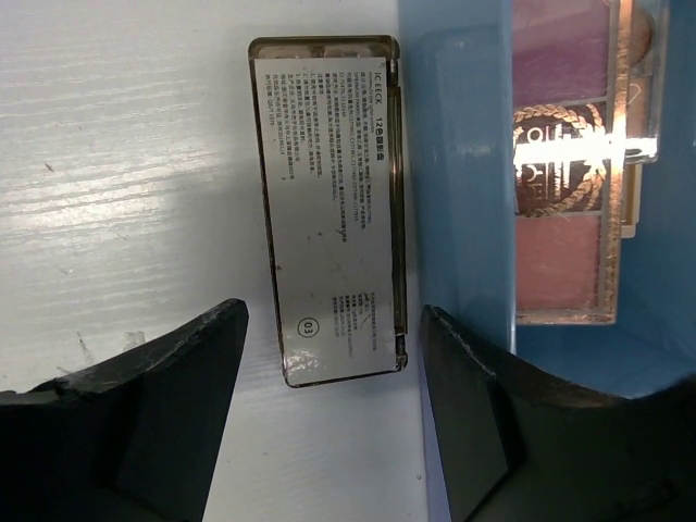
Report fingertip-to-palette @ x=571, y=65 range. Measure in millimeters.
Around 105 mm.
